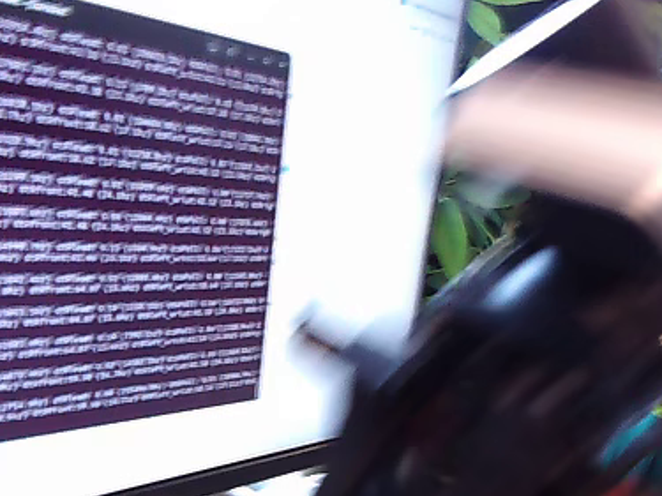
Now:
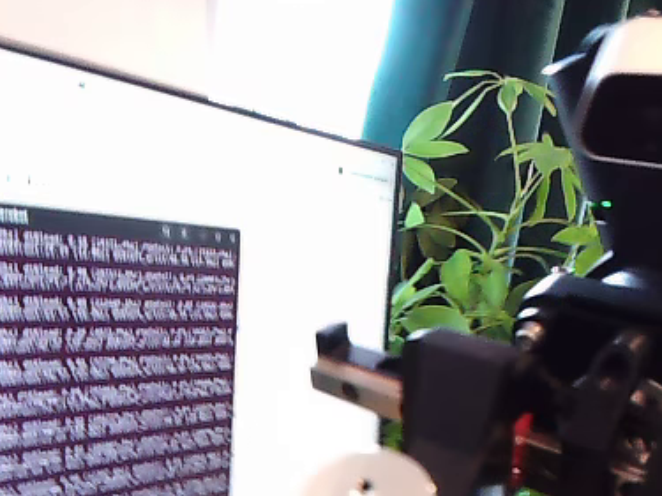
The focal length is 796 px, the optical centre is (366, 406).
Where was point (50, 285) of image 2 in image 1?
[86, 89]
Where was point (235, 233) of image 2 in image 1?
[285, 58]
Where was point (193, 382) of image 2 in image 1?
[232, 219]
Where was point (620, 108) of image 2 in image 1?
moved
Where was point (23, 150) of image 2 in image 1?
out of view
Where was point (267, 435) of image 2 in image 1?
[305, 285]
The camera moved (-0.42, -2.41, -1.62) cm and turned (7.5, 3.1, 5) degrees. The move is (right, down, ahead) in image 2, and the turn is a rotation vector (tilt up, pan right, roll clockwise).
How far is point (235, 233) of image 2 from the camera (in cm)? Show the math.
In image 1: (285, 58)
Lens distortion: small
Corrected for the turn = (285, 58) rotated by (-7.5, -3.1, -5) degrees = (221, 184)
Parallax in y = 184 - 233 = -49 px
Pixels from centre = 184 - 406 = -222 px
Depth = (focal length * move down - pixels from centre * move ahead) / parallax = (796 * (-2.41) - (-222) * (-1.62)) / (-49) = (-1918.36 - 359.64) / (-49) = -2278 / (-49) = 46.5 cm
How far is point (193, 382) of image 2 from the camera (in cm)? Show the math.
In image 1: (232, 219)
Lens distortion: small
Corrected for the turn = (232, 219) rotated by (-7.5, -3.1, -5) degrees = (179, 339)
Parallax in y = 339 - 382 = -43 px
Pixels from centre = 339 - 406 = -67 px
Depth = (focal length * move down - pixels from centre * move ahead) / parallax = (796 * (-2.41) - (-67) * (-1.62)) / (-43) = (-1918.36 - 108.54) / (-43) = -2026.9 / (-43) = 47.1 cm
